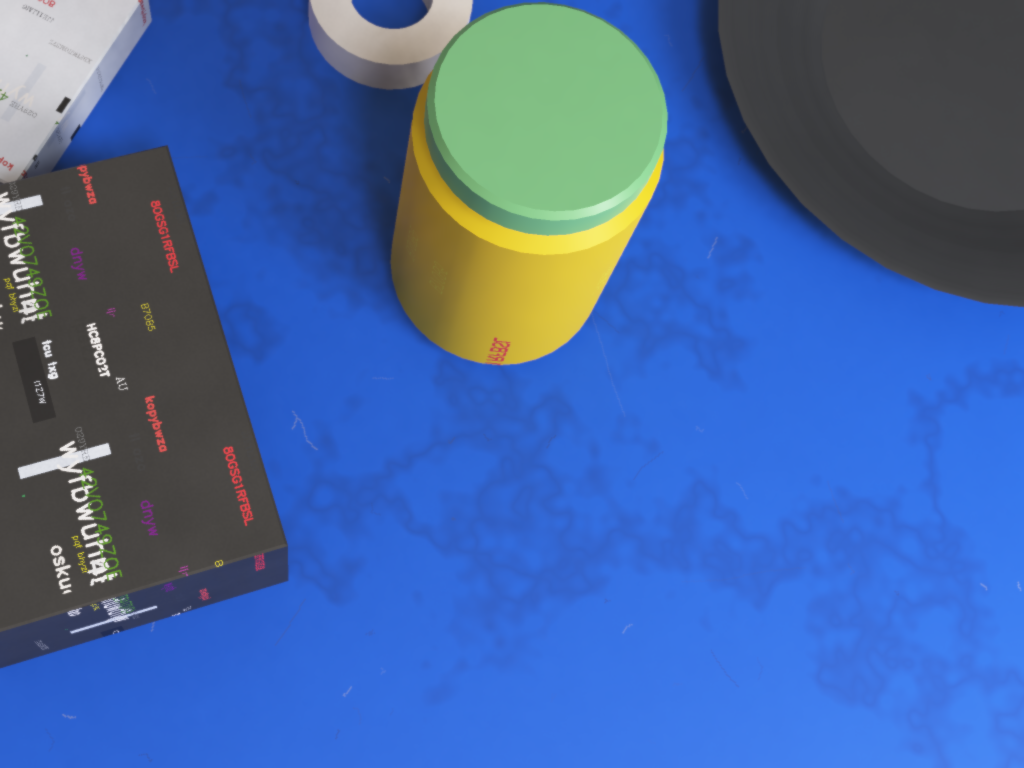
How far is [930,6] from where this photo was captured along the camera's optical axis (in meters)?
0.631

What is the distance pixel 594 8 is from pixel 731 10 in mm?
55

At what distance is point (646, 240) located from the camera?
585 millimetres

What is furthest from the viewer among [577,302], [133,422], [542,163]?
[577,302]

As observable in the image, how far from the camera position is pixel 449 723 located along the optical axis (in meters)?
0.519

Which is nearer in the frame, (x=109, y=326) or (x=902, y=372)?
(x=109, y=326)

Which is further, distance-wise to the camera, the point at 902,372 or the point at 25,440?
the point at 902,372

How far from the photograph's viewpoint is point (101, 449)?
1.548 ft

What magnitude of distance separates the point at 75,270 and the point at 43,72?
0.101 metres

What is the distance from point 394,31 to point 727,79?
0.135 meters

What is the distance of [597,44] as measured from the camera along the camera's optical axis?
1.507 ft

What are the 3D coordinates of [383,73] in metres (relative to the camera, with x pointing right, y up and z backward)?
(-0.048, 0.117, -0.578)

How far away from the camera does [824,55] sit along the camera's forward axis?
2.022 ft

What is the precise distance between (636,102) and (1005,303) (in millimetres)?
194

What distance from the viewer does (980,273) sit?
580 millimetres

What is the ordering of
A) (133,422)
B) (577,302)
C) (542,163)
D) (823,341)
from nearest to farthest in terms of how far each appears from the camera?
(542,163) → (133,422) → (577,302) → (823,341)

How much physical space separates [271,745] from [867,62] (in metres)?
0.351

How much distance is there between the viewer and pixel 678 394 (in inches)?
22.32

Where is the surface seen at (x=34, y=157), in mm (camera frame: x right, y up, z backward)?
(-167, 79, -539)

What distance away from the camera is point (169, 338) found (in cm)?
48.6

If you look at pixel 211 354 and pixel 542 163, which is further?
pixel 211 354

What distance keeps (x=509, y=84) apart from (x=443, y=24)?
13.9 centimetres

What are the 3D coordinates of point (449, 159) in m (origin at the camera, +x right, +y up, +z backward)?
(-0.018, 0.065, -0.442)
